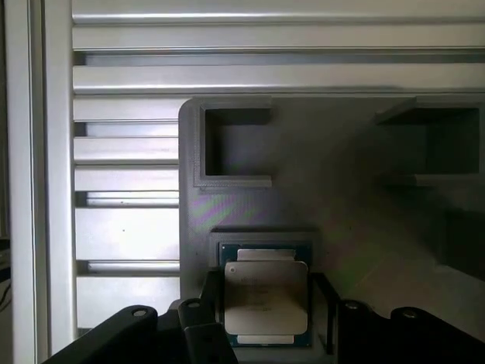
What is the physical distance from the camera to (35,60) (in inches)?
6.80

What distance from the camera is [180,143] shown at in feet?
0.539

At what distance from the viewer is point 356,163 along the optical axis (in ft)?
0.537

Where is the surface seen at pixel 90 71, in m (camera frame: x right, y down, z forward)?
(-0.086, -0.063, 0.171)

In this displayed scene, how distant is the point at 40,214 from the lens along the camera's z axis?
0.571 ft

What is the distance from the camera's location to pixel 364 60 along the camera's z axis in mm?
171

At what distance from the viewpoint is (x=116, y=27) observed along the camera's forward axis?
17.1 cm

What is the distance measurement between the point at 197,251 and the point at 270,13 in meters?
0.138

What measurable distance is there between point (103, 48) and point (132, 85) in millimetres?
27

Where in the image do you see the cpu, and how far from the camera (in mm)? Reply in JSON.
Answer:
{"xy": [266, 302], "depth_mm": 150}

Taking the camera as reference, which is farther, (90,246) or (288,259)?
(90,246)

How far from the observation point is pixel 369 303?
0.541ft

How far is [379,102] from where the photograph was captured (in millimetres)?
163

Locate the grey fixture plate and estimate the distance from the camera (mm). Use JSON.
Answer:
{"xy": [360, 221], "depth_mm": 164}

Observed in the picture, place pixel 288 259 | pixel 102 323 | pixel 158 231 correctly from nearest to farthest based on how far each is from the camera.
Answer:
1. pixel 102 323
2. pixel 288 259
3. pixel 158 231

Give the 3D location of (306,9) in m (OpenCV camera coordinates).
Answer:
(0.035, -0.096, 0.169)

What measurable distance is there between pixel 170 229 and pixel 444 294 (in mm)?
156

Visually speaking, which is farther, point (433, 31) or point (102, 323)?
point (433, 31)

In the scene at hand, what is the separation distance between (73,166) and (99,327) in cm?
11.2
